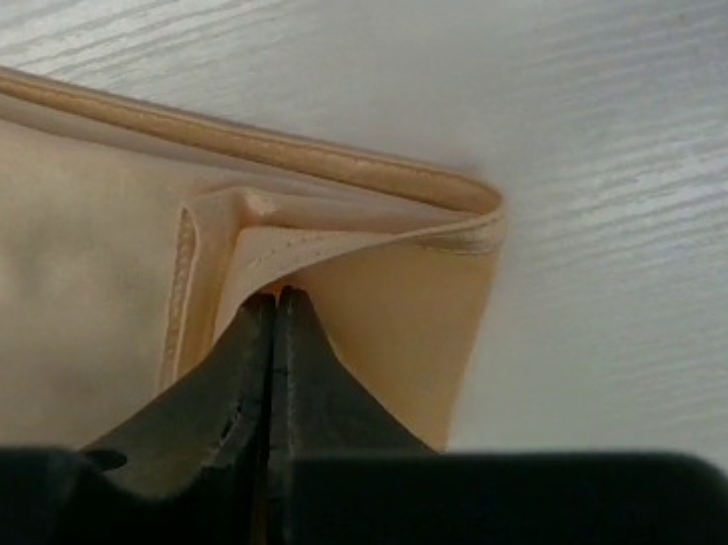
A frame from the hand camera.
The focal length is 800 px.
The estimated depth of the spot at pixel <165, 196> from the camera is 16.8 cm.
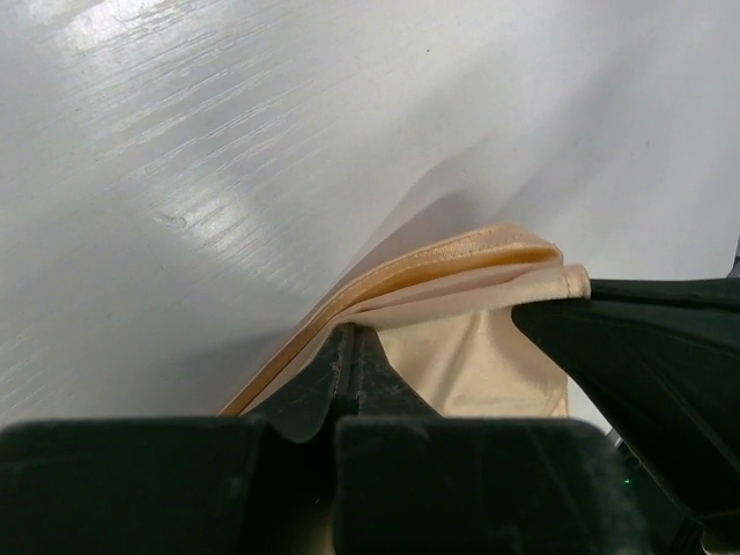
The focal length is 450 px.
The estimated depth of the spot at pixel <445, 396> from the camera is 19.0 cm.
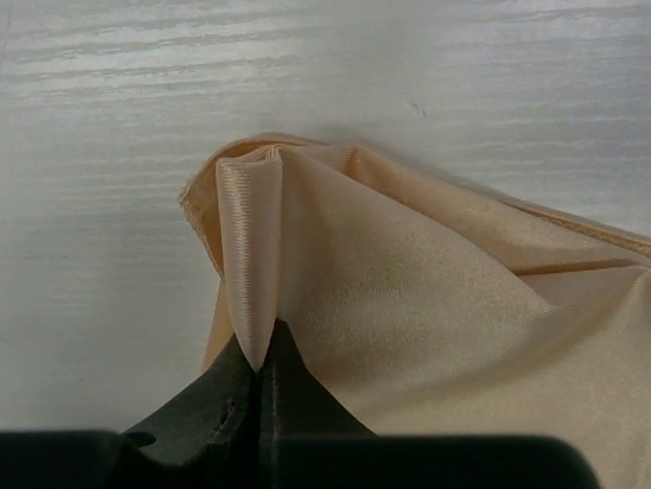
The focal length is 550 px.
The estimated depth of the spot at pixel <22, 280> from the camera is 16.2 cm.
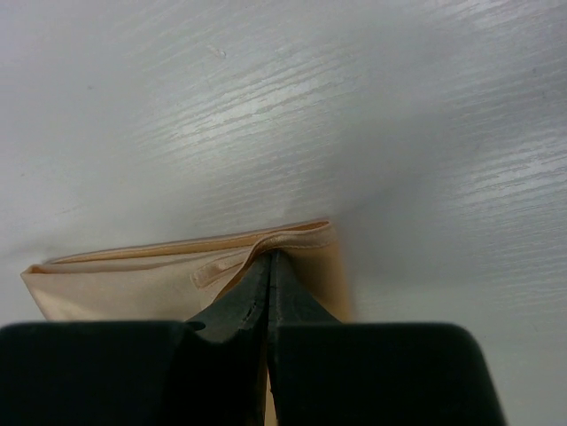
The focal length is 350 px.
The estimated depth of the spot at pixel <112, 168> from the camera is 15.9 cm.
